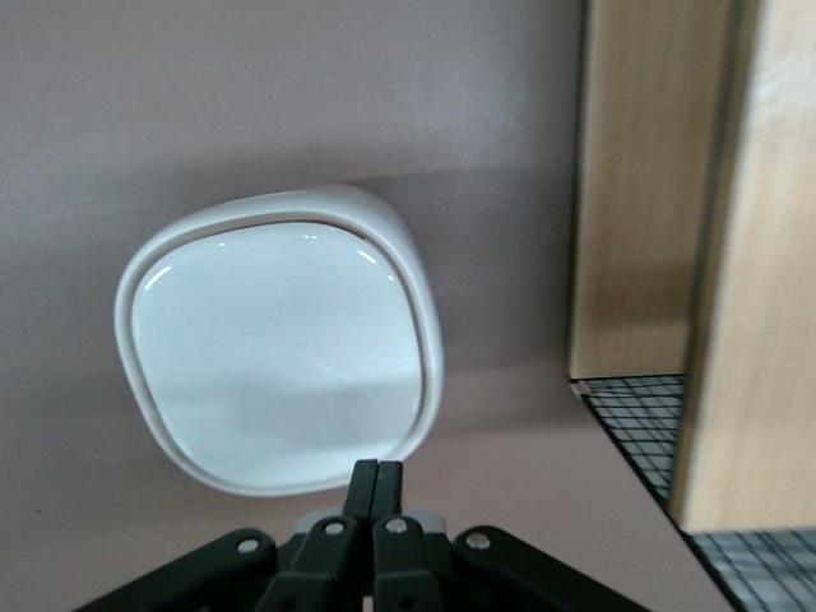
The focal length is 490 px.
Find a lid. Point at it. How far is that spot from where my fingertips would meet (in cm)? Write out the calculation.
Where the fingertips would meet: pixel (382, 475), depth: about 15.5 cm
Lid: pixel (278, 338), depth: about 19.9 cm
Forward = object depth - fingertip depth = 19.9 - 15.5 = 4.4 cm
Right of the fingertips: about -4.5 cm
Down from the fingertips: about -4.0 cm
Total distance = sqrt(forward^2 + right^2 + down^2) = sqrt(4.4^2 + (-4.5)^2 + (-4.0)^2) = 7.5 cm
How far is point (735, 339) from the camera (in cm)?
18.0
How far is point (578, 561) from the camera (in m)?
0.419
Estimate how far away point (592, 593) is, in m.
0.085
